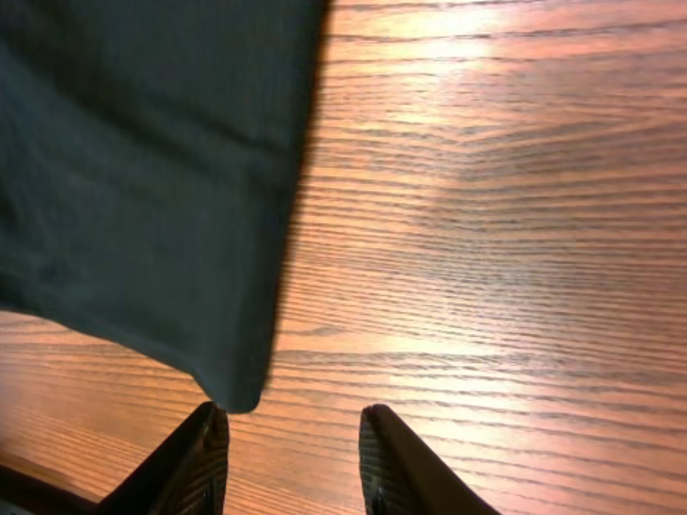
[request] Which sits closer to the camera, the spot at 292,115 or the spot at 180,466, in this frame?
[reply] Should be the spot at 180,466.
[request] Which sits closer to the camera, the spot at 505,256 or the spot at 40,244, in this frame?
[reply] Should be the spot at 505,256.
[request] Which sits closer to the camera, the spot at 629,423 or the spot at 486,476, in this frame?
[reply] Should be the spot at 629,423.
